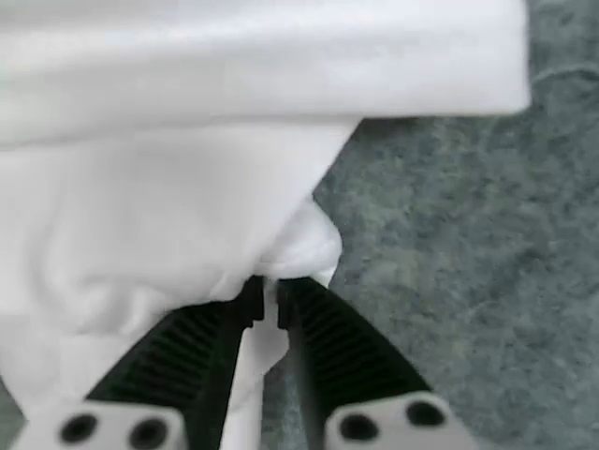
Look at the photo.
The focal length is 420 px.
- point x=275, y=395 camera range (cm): 14.4
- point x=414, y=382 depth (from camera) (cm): 8.5
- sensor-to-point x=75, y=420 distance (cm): 7.4
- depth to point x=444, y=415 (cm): 7.5
